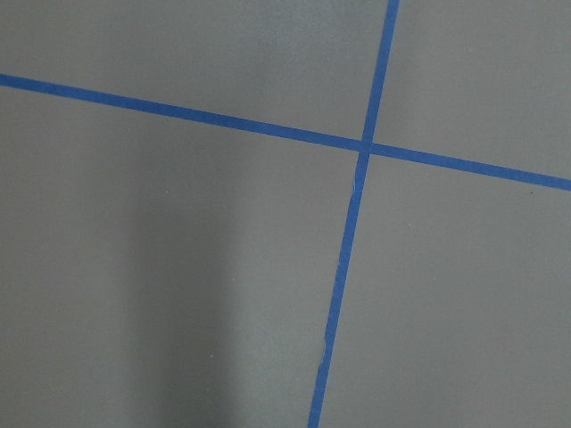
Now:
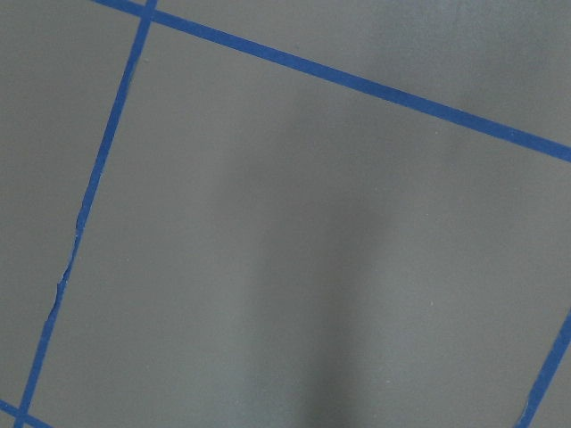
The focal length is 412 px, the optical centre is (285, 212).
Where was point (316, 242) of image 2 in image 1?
[125, 249]
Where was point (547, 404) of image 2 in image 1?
[341, 341]
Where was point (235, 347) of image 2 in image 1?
[70, 362]
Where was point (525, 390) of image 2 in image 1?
[322, 334]
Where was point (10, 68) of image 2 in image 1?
out of view
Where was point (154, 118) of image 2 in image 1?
out of view
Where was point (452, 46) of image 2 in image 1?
[205, 63]
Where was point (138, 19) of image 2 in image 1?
out of view
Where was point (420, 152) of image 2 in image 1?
[198, 154]
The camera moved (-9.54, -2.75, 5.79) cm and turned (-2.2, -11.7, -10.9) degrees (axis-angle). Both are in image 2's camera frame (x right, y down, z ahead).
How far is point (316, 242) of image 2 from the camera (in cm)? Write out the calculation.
Match in image 1: (125, 249)
Lens distortion: small
With the camera's turn undone = (125, 249) rotated by (2.2, 11.7, 10.9) degrees = (213, 210)
Disparity in x = 213 − 316 = -103 px
Pixels from centre = 213 − 285 = -72 px
Depth = (focal length × move right − pixels from centre × move ahead) / disparity = (412 × (-9.54) − (-72) × 5.79) / (-103) = (-3930.48 − (-416.88)) / (-103) = -3513.6 / (-103) = 34.1 cm
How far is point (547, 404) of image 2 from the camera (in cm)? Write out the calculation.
Match in image 1: (341, 341)
Lens distortion: small
With the camera's turn undone = (341, 341) rotated by (2.2, 11.7, 10.9) degrees = (403, 346)
Disparity in x = 403 − 547 = -144 px
Pixels from centre = 403 − 285 = 118 px
Depth = (focal length × move right − pixels from centre × move ahead) / disparity = (412 × (-9.54) − 118 × 5.79) / (-144) = (-3930.48 − 683.22) / (-144) = -4613.7 / (-144) = 32.0 cm
